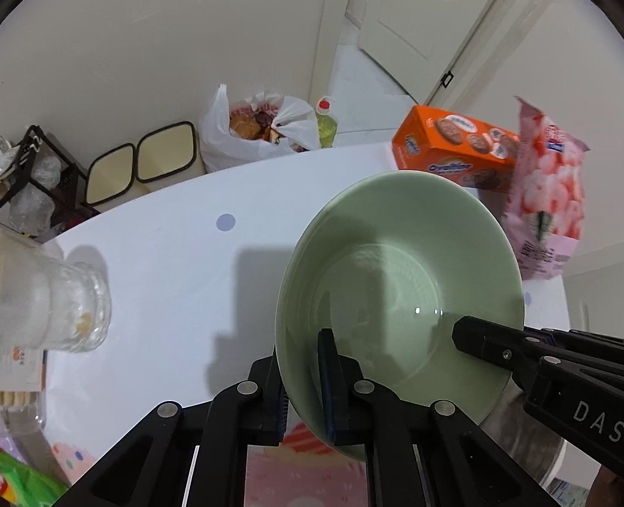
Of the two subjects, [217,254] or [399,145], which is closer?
[217,254]

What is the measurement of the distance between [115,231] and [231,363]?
0.153 meters

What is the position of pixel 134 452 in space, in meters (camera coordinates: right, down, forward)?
(-0.046, 0.051, 0.041)

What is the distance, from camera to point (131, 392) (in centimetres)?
15.1

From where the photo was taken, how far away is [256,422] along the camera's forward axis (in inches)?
2.49

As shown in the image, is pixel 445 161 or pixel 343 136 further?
pixel 343 136

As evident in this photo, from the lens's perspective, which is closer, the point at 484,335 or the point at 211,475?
the point at 211,475

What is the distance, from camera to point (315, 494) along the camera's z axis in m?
0.145

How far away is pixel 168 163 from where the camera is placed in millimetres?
692

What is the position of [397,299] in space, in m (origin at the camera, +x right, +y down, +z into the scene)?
(0.048, 0.025, 0.140)

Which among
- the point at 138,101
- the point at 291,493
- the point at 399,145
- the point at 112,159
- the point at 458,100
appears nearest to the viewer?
the point at 291,493

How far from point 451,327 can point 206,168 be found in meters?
0.844

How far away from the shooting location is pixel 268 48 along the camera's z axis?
562 mm

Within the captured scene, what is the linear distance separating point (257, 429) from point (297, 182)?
0.606ft

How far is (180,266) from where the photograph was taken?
183mm

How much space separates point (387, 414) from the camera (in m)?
0.062

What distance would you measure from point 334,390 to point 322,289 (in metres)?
0.064

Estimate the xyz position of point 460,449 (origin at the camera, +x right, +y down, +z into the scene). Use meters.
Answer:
(0.038, 0.048, 0.044)

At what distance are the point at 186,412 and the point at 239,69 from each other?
820mm

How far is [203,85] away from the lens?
2.012 feet

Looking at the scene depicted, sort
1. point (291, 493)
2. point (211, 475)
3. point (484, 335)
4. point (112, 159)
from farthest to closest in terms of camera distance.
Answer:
point (112, 159)
point (291, 493)
point (484, 335)
point (211, 475)

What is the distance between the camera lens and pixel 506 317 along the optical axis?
0.104 m

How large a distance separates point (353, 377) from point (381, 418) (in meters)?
0.022
